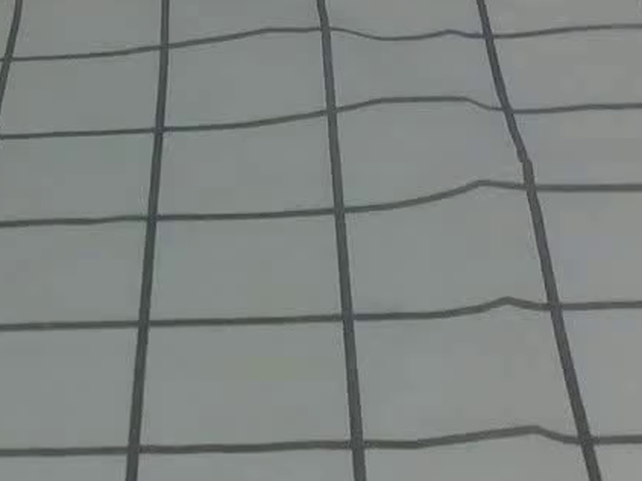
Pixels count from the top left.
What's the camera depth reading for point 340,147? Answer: Roughly 37.3 cm from the viewpoint.
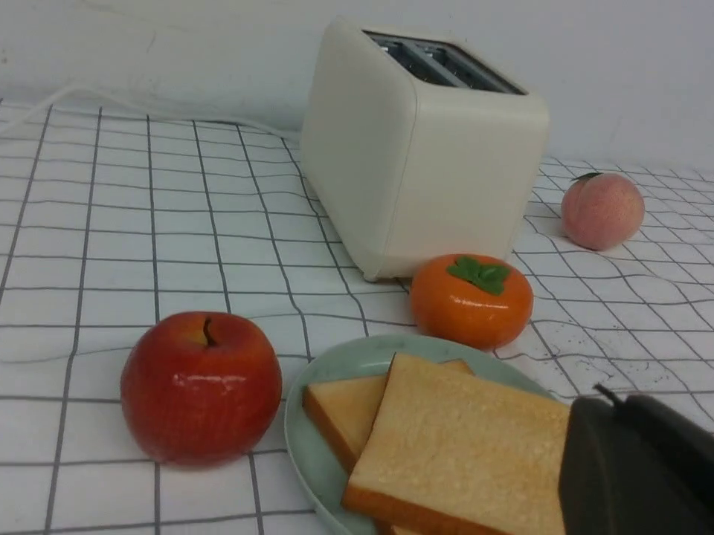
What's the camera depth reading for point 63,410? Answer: Roughly 35.6 cm from the viewpoint.
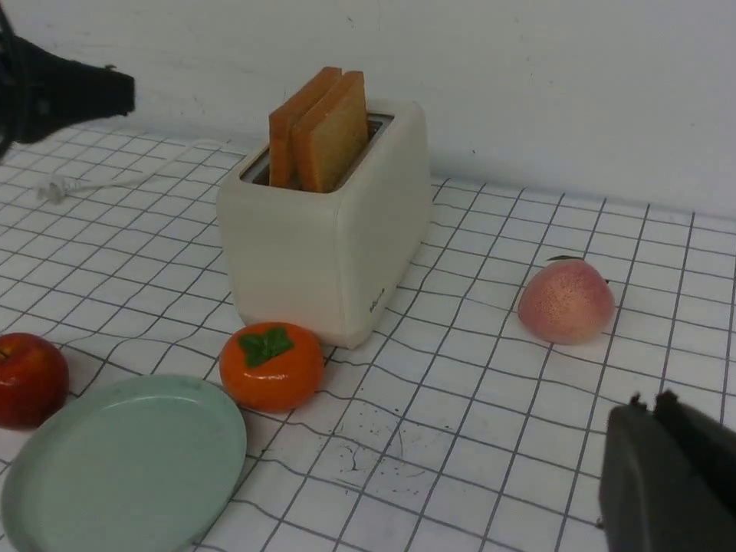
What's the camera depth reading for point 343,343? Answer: Roughly 61.8 cm from the viewpoint.
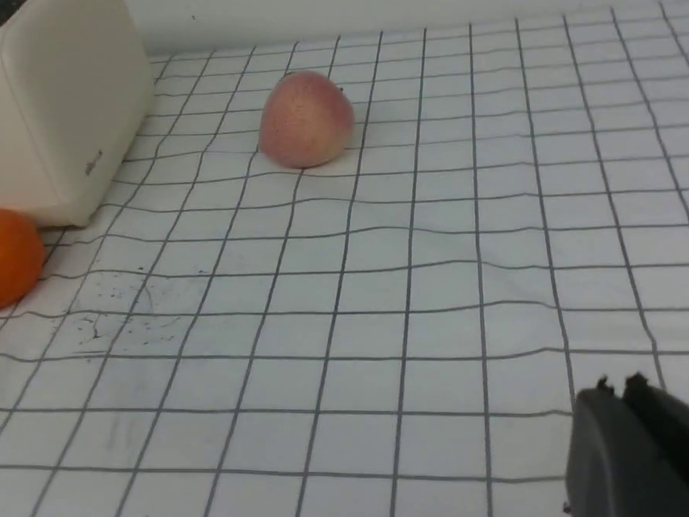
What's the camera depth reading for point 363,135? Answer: Roughly 62.5 cm from the viewpoint.
